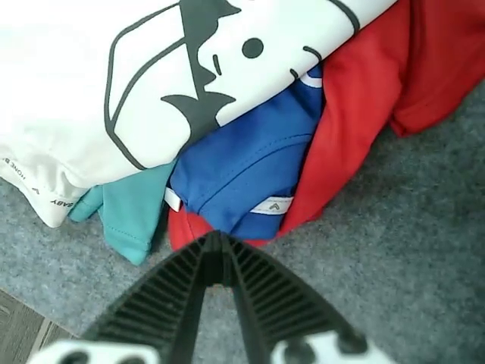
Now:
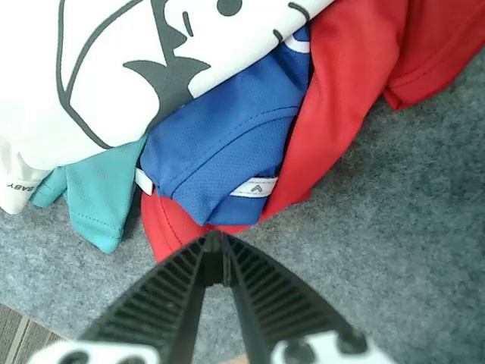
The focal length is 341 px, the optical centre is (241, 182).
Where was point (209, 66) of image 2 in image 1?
[234, 99]
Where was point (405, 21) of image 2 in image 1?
[408, 59]
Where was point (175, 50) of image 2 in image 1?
[205, 86]
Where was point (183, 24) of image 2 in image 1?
[213, 65]
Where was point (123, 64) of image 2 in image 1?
[161, 98]
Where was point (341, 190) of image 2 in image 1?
[352, 210]
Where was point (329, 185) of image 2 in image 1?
[340, 205]
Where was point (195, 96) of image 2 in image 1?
[221, 125]
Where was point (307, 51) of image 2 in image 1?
[319, 86]
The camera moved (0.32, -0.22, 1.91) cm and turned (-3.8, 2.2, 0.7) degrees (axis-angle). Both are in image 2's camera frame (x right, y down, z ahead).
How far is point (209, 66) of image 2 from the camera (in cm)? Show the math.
In image 1: (234, 99)
Lens distortion: small
With the camera's turn undone = (234, 99) rotated by (3.8, -2.2, -0.7) degrees = (219, 75)
Shift in x = 219 - 209 = 10 px
Pixels from centre = 219 - 241 = -22 px
Depth = (focal length · move right - pixels from centre · move ahead) / shift = (341 · 0.32 - (-22) · 1.91) / 10 = (109.12 - (-42.02)) / 10 = 151.14 / 10 = 15.1 cm
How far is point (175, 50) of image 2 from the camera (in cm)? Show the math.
In image 1: (205, 86)
Lens distortion: small
With the camera's turn undone = (205, 86) rotated by (3.8, -2.2, -0.7) degrees = (189, 61)
Shift in x = 189 - 175 = 14 px
Pixels from centre = 189 - 241 = -52 px
Depth = (focal length · move right - pixels from centre · move ahead) / shift = (341 · 0.32 - (-52) · 1.91) / 14 = (109.12 - (-99.32)) / 14 = 208.44 / 14 = 14.9 cm
